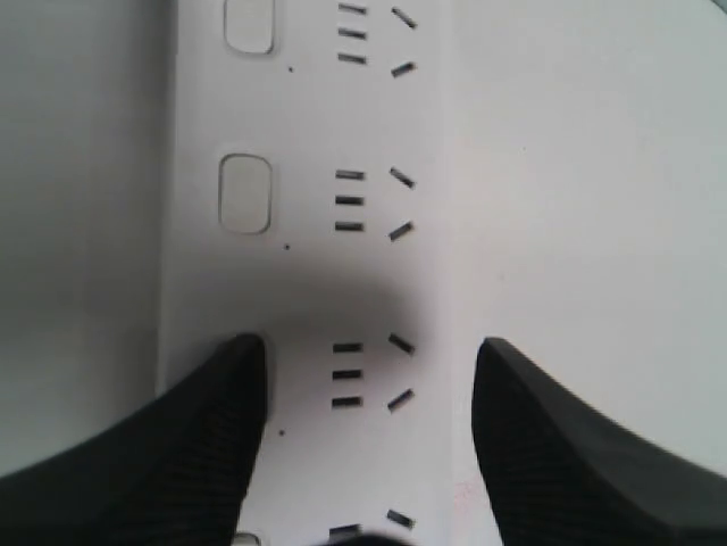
Query: Where along the depth axis is pixel (x=190, y=407), counting from the camera?
Result: Estimated at 85mm.
Query: How far is pixel (x=646, y=250) to pixel (x=286, y=258)?
Result: Looks like 150mm.
Query: distance camera pixel (x=99, y=237)
Result: I'd say 136mm.
Query: Looking at this photo, is pixel (x=158, y=391) or pixel (x=646, y=250) farther from where the picture was taken?
Result: Looks like pixel (x=646, y=250).
Query: Please estimate how far pixel (x=99, y=237) lies from pixel (x=345, y=66).
Result: Around 72mm.
Query: Please report the distance between the lens and pixel (x=577, y=102).
Result: The depth is 199mm.
